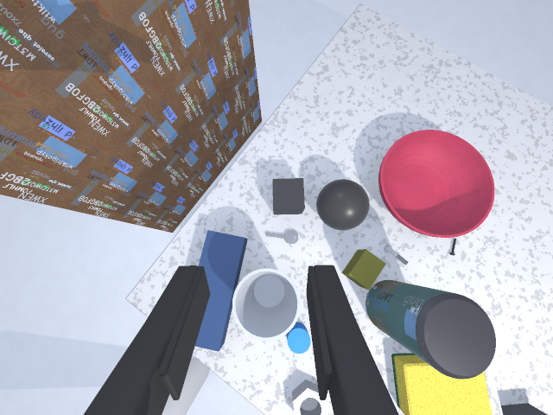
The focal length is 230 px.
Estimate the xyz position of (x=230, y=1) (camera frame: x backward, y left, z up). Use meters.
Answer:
(-0.521, 0.104, 0.462)

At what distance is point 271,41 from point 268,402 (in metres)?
1.383

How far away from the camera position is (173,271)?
1.048ft

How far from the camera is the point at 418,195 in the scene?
0.337 m

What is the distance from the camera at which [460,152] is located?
31.9 centimetres

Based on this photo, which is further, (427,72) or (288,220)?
(427,72)

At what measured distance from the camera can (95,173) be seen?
488 mm

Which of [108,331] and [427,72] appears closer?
[427,72]

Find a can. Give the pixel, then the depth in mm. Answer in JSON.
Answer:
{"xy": [435, 326], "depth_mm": 192}

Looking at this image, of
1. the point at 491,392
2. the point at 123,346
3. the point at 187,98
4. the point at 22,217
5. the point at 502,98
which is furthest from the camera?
the point at 22,217

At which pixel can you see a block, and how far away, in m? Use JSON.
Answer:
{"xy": [288, 196], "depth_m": 0.299}

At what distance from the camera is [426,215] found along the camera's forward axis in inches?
12.98

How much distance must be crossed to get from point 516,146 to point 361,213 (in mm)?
296

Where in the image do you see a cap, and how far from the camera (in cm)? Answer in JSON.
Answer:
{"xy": [298, 338], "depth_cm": 27.6}

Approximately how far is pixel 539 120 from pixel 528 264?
230 millimetres

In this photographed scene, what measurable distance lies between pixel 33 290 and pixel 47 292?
2.28 inches

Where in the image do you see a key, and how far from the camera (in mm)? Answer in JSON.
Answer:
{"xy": [286, 236], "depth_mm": 326}

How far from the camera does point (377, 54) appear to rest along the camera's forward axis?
0.391 m

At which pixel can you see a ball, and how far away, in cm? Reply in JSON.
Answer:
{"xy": [342, 204], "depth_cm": 27.2}

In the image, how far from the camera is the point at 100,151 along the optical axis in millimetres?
469

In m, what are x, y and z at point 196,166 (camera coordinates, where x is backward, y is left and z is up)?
(-0.817, 0.281, 0.144)

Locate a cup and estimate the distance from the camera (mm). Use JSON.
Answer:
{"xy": [266, 304], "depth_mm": 307}

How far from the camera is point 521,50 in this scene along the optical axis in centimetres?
115.1
